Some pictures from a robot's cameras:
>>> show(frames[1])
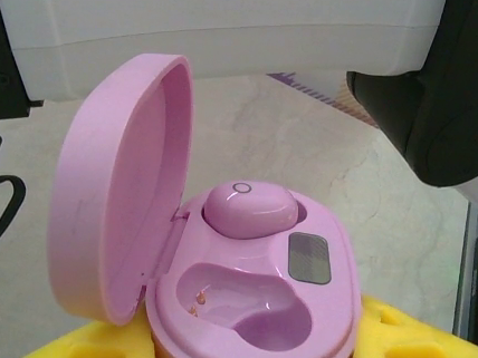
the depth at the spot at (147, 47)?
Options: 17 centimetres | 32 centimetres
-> 17 centimetres
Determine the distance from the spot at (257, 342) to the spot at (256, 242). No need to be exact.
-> 2 centimetres
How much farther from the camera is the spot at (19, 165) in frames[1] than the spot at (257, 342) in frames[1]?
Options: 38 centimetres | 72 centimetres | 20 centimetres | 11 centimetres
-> 38 centimetres
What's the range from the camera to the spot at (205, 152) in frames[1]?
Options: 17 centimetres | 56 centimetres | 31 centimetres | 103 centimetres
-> 56 centimetres
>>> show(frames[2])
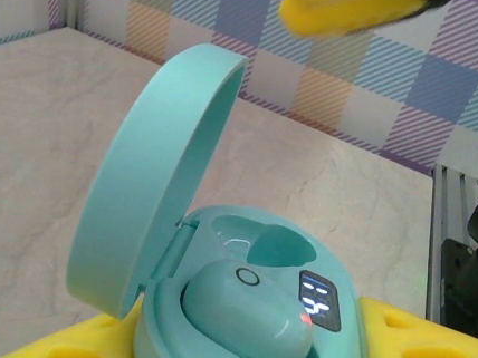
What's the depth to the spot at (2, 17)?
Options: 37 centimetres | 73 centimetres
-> 73 centimetres
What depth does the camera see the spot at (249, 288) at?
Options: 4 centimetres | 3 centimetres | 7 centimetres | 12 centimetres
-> 7 centimetres
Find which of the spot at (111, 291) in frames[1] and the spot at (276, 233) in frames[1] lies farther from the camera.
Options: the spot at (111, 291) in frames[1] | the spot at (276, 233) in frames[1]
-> the spot at (276, 233) in frames[1]
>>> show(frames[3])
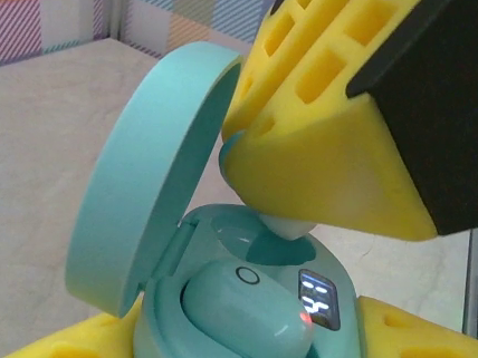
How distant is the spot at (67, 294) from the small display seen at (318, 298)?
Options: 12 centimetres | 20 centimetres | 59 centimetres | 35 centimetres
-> 35 centimetres
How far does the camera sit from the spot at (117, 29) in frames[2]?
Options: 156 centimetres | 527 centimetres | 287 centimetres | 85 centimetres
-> 85 centimetres
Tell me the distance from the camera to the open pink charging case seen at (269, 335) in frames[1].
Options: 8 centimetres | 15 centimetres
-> 8 centimetres
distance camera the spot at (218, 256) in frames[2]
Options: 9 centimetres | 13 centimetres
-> 9 centimetres
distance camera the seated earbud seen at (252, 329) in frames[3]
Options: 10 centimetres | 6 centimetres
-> 6 centimetres
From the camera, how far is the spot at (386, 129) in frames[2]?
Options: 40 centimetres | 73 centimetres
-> 73 centimetres
